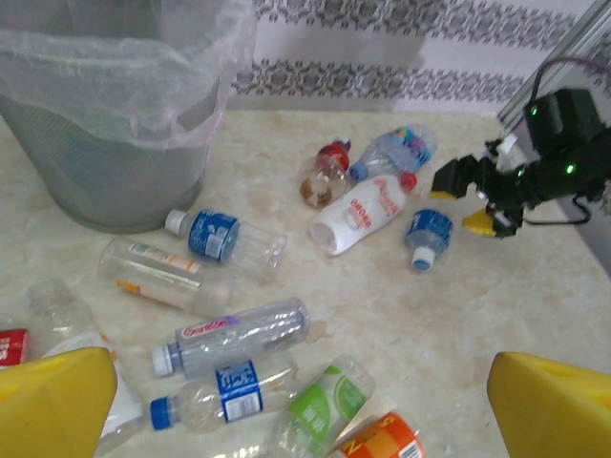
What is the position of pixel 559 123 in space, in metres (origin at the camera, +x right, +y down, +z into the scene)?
(0.307, -0.128, 0.437)

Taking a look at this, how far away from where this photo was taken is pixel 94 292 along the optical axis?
0.458 m

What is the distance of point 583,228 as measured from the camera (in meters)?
0.756

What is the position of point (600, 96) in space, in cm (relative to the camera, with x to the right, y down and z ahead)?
(57.8, -25.9, 71.2)

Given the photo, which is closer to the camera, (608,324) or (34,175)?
(34,175)

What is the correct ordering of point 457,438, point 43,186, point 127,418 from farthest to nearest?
1. point 43,186
2. point 457,438
3. point 127,418

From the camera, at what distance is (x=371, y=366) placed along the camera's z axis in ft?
1.614

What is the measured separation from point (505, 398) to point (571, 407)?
22mm

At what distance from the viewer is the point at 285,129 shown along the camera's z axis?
0.692 m

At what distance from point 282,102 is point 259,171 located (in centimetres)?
16.6

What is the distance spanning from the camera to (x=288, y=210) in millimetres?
596

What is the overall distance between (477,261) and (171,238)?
0.494 metres

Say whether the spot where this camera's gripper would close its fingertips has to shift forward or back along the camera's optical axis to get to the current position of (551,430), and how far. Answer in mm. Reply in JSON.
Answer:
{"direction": "back", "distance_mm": 21}

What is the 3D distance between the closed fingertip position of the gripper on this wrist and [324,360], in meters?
0.411

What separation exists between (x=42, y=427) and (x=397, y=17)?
2.300ft

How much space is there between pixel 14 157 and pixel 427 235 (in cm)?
61.0

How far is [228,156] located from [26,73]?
0.363 meters

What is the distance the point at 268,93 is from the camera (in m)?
0.677

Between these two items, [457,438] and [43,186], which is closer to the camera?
[457,438]

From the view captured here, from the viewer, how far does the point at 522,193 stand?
486mm

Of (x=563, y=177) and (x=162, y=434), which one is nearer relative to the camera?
(x=162, y=434)

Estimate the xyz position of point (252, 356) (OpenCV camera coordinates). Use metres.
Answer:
(-0.053, 0.141, 0.427)

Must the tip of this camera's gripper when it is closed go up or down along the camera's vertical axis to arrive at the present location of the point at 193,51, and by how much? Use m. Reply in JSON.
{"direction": "up", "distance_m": 0.178}

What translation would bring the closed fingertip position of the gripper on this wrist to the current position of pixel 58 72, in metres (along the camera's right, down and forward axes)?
(-0.176, -0.151, 0.176)

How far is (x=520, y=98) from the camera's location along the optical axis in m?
0.841

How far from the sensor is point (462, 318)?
0.566 metres

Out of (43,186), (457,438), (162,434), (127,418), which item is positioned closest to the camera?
(127,418)
